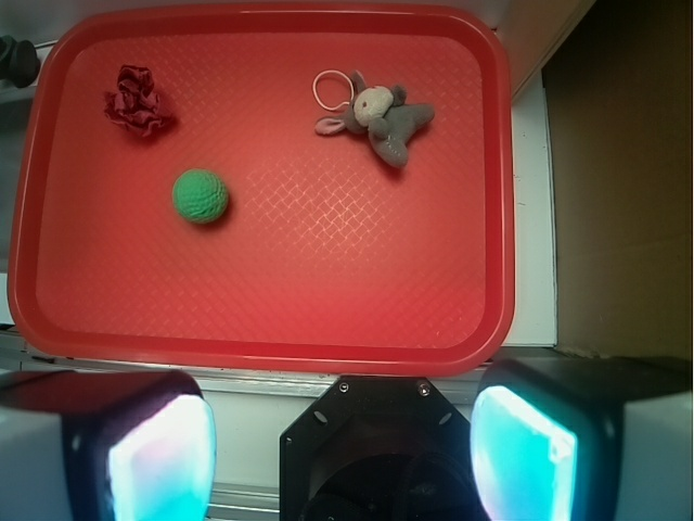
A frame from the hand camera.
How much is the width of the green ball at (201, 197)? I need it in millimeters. Around 40 mm across.
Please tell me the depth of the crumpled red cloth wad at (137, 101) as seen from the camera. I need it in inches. 10.6 in or so.
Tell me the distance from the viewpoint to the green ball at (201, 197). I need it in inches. It's about 10.1 in away.
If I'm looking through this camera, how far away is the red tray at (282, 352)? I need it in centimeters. About 27.6 cm from the camera.
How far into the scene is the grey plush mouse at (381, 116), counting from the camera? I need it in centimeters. It's 25.6 cm away.
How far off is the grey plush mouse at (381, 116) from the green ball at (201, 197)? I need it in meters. I get 0.142 m.
